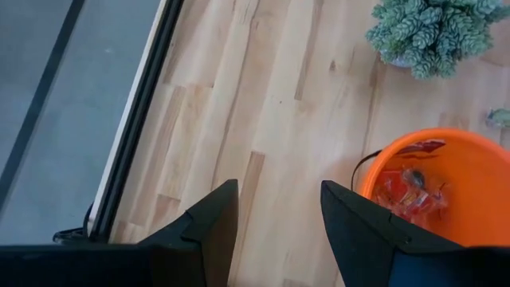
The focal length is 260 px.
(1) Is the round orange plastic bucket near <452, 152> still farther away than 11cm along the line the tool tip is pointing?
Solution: yes
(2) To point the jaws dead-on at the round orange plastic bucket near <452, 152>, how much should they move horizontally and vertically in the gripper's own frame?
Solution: Move 20.7cm right and 4.9cm down.
